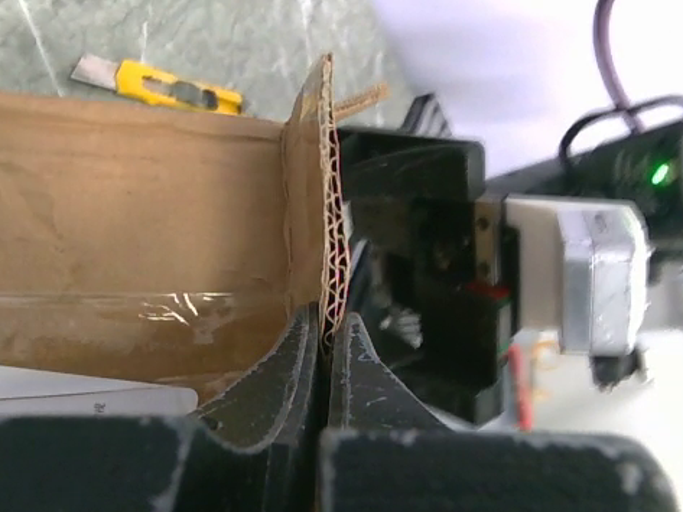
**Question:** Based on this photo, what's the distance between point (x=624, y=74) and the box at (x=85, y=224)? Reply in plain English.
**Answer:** Roughly 701 mm in a straight line.

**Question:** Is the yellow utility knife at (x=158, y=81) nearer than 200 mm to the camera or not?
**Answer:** no

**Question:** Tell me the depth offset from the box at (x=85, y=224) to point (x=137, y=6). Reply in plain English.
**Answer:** by 205 mm

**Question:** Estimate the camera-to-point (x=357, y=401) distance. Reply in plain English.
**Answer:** It's about 86 mm away.

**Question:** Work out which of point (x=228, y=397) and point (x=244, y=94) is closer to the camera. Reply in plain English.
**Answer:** It's point (x=228, y=397).

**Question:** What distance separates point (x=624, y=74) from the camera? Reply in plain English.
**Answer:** The depth is 686 mm.

